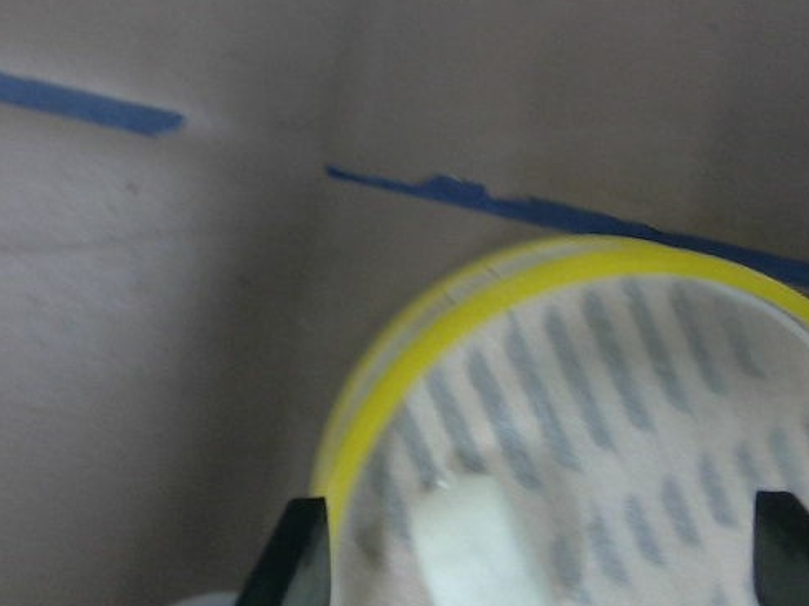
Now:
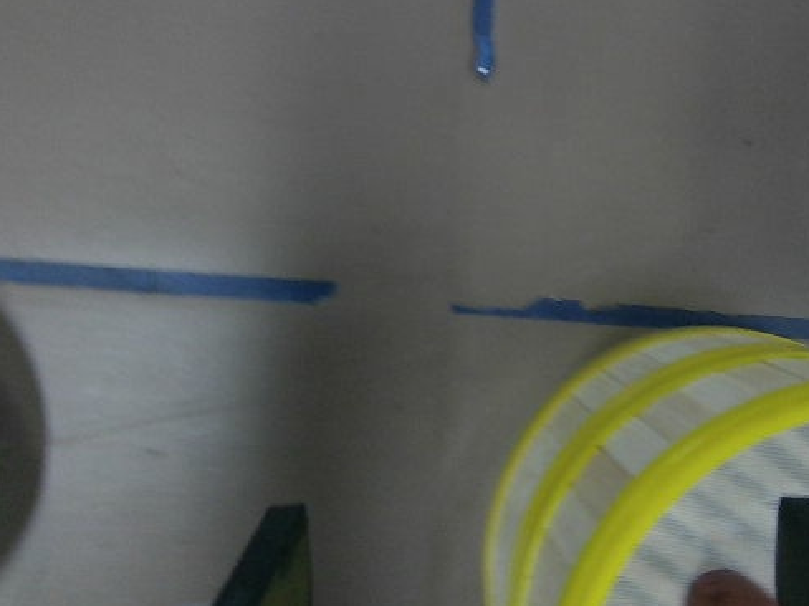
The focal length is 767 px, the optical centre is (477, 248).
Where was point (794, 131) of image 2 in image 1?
[771, 23]
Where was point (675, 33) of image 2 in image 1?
out of view
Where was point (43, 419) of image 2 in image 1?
out of view
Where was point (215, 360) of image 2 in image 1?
[20, 187]
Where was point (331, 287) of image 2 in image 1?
[179, 120]
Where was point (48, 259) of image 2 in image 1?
out of view
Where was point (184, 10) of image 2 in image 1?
out of view
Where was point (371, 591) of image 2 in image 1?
[182, 498]
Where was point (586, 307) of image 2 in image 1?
[492, 195]
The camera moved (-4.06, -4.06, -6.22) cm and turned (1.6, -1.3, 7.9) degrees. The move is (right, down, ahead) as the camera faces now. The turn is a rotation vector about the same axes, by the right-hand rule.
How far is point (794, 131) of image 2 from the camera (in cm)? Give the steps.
Same point in image 1: (771, 23)
Lens distortion: small
With the camera's turn undone = (771, 23) rotated by (-1.6, 1.3, -7.9) degrees = (756, 5)
Shift in y = 5 − 131 = -126 px
Pixels from centre = 5 − 248 = -243 px
Depth = (focal length × move down − pixels from centre × move ahead) ÷ shift = (767 × (-4.06) − (-243) × (-6.22)) ÷ (-126) = (-3114.02 − 1511.46) ÷ (-126) = -4625.48 ÷ (-126) = 36.7 cm
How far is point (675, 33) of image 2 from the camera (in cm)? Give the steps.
Same point in image 1: out of view, so can't triangulate
Depth ≈ 35.4 cm
